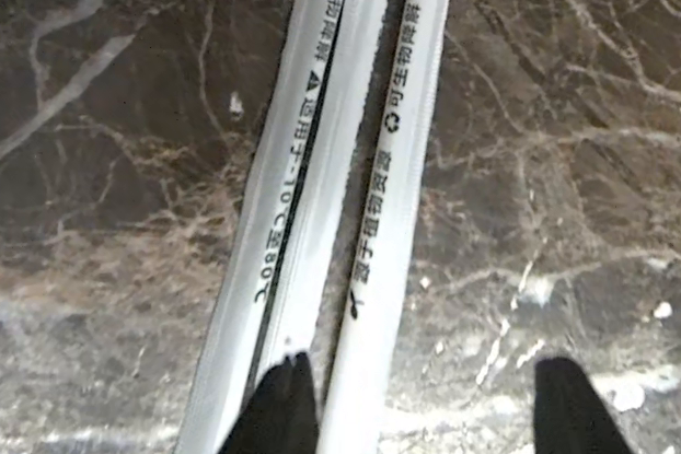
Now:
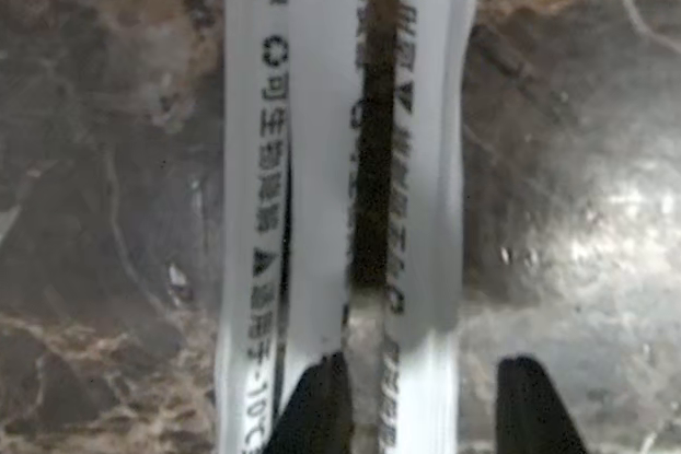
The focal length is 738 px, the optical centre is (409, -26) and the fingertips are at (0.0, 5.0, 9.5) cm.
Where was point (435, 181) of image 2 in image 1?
[426, 52]
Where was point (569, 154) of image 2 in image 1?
[499, 52]
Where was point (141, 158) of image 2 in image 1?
[232, 12]
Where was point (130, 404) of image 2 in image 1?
[174, 208]
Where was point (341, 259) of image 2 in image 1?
[358, 98]
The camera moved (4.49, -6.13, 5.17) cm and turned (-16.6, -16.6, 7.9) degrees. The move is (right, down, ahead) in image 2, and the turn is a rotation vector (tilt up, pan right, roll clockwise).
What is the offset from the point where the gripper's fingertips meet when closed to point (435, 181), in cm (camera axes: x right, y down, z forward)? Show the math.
Same point in image 1: (426, 52)
Lens distortion: small
Corrected for the turn = (426, 52) rotated by (16.6, 16.6, -7.9) degrees = (646, -185)
Disparity in y = -185 − 181 = -366 px
Pixels from centre = -185 − (-26) = -159 px
Depth = (focal length × move down − pixels from centre × move ahead) / disparity = (738 × (-6.13) − (-159) × 5.17) / (-366) = (-4523.94 − (-822.03)) / (-366) = -3701.91 / (-366) = 10.1 cm
Right of the camera = (x − centre x) × depth / focal length = (435 − 409) × 10.1 / 738 = 0.4 cm
Down from the camera = (y − centre y) × depth / focal length = (181 − (-26)) × 10.1 / 738 = 2.8 cm
From the fingertips = (right, down, depth) − fingertips = (0.4, 2.8, 10.1) − (0.0, 5.0, 9.5) = (0.4, -2.2, 0.6) cm
Between the fingers? no
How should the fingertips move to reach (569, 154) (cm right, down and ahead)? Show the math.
Same point in image 1: (499, 52)
Lens distortion: small
Corrected for the turn = (499, 52) rotated by (16.6, 16.6, -7.9) degrees = (730, -198)
Disparity in y = -198 − 154 = -352 px
Pixels from centre = -198 − (-26) = -172 px
Depth = (focal length × move down − pixels from centre × move ahead) / disparity = (738 × (-6.13) − (-172) × 5.17) / (-352) = (-4523.94 − (-889.24)) / (-352) = -3634.7 / (-352) = 10.3 cm
Right of the camera = (x − centre x) × depth / focal length = (569 − 409) × 10.3 / 738 = 2.2 cm
Down from the camera = (y − centre y) × depth / focal length = (154 − (-26)) × 10.3 / 738 = 2.5 cm
From the fingertips = (right, down, depth) − fingertips = (2.2, 2.5, 10.3) − (0.0, 5.0, 9.5) = (2.2, -2.5, 0.8) cm
Between the fingers? no
